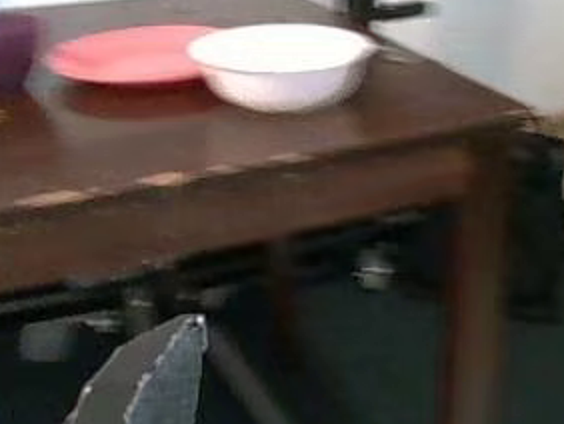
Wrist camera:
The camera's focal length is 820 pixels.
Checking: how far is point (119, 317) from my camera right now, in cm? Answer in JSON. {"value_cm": 138.9}
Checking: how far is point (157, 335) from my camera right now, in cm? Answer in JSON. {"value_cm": 10.3}
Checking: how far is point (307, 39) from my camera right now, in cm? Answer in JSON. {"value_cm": 74.5}
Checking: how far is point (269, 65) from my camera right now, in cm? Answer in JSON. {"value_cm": 74.2}
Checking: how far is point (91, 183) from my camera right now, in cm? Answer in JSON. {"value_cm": 56.2}
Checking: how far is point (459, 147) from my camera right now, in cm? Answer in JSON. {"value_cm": 63.9}
